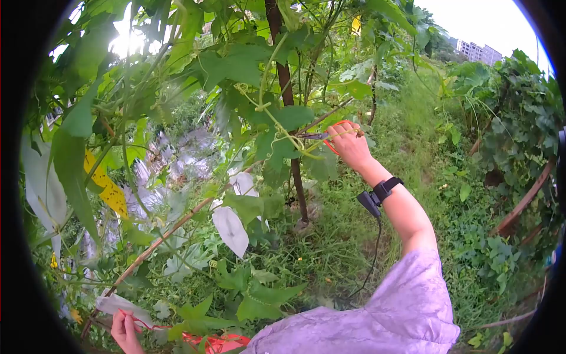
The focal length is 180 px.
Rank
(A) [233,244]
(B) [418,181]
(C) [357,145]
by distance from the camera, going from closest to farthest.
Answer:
(C) [357,145]
(A) [233,244]
(B) [418,181]

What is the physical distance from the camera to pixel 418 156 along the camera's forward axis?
1.805m

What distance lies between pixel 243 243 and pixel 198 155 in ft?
6.136

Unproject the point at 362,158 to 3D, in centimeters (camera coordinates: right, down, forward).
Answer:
(15.0, -3.2, 38.9)

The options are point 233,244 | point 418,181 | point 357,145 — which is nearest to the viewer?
point 357,145

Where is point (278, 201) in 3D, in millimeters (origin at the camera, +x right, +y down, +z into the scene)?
(-46, 79, 499)

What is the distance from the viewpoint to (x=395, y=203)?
331 millimetres

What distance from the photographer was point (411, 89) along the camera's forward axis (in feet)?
10.450

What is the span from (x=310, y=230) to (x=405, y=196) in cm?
112.9

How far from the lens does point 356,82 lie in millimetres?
823

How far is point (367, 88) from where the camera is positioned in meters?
0.881

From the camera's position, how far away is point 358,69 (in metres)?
1.373

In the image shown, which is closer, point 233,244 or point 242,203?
point 242,203

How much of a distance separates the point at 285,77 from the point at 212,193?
43.3 centimetres

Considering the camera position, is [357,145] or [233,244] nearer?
[357,145]

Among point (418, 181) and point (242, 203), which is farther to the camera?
point (418, 181)

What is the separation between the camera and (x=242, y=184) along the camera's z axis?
536 mm

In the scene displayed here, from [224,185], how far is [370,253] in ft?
4.193

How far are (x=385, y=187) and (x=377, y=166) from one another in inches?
2.27

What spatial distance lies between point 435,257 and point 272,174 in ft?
2.566

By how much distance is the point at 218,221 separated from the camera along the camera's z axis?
0.547 m

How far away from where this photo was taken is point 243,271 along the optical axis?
1.167ft

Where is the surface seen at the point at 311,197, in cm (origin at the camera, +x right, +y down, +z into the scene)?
(12.8, 20.6, 150.6)
